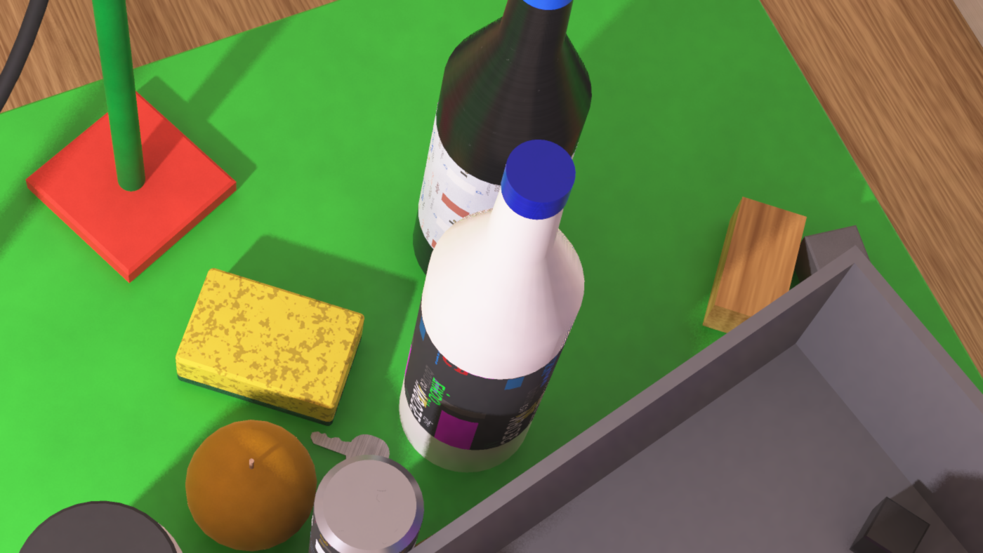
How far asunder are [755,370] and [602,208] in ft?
0.447

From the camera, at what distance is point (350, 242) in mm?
1095

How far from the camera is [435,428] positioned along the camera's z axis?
998 mm

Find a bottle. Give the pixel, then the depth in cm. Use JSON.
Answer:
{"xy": [493, 318], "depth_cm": 86.3}

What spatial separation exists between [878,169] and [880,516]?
1079mm

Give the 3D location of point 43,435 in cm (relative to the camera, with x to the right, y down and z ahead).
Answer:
(-24.8, 8.8, 102.6)

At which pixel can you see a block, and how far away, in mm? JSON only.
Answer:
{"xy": [753, 263], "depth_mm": 1083}

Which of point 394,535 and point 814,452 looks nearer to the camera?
point 394,535

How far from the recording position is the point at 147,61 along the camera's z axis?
2002 mm

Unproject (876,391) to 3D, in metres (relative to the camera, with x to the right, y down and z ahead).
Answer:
(0.217, 0.065, 1.046)

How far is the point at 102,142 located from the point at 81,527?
11.00 inches

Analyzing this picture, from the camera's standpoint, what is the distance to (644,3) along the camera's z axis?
1187 mm

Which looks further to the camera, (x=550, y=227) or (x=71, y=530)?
(x=71, y=530)

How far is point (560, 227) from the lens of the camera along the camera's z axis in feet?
3.660

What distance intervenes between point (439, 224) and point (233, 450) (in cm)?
16.9

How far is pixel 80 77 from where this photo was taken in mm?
1984

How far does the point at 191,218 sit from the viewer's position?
1.074 metres

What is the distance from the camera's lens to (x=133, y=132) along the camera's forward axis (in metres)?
1.014

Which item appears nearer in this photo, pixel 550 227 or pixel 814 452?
pixel 550 227
